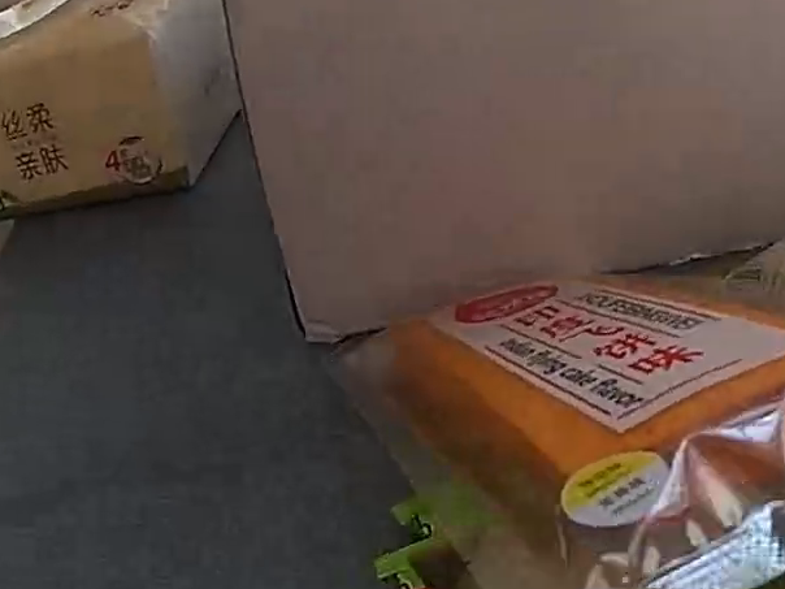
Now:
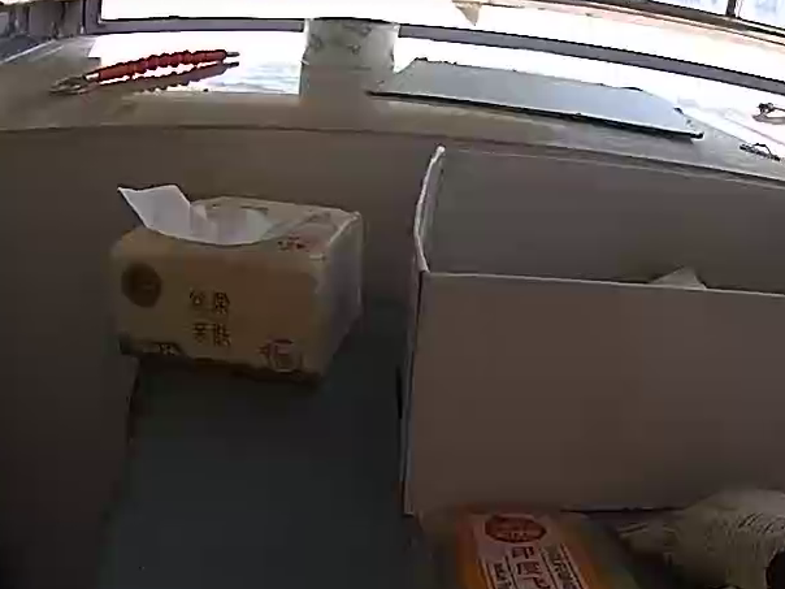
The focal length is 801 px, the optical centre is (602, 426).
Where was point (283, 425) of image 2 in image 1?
[143, 254]
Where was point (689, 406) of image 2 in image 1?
[738, 82]
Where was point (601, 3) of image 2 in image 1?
out of view
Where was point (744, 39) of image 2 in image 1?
out of view
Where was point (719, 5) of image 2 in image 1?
out of view
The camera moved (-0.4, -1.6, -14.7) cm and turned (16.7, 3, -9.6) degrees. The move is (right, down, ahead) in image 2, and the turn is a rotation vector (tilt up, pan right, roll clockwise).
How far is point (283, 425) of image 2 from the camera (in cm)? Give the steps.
Same point in image 1: (143, 254)
Lens distortion: too large to triangulate
Depth by eye ≈ 40.0 cm
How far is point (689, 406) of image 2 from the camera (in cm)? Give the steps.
Same point in image 1: (738, 82)
Lens distortion: too large to triangulate
Depth by eye ≈ 37.1 cm
